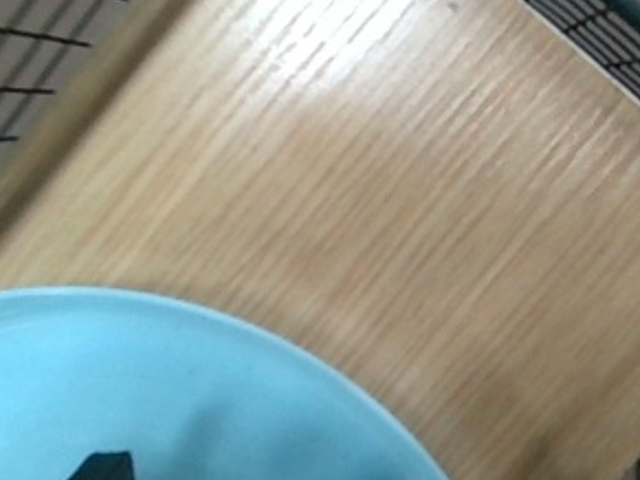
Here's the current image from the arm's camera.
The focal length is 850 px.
[INFO] true distance the spot at 498,452 to the spot at 385,241: 2.2 in
[INFO] which nearer the spot at 188,232 or the spot at 42,14: the spot at 188,232
[INFO] estimated 3D distance, the spot at 188,232 to the spot at 632,280: 3.9 in
[INFO] the spot at 385,241 depth: 7.5 in
[INFO] the spot at 42,14 ↔ the spot at 588,124 distance: 10.0 in
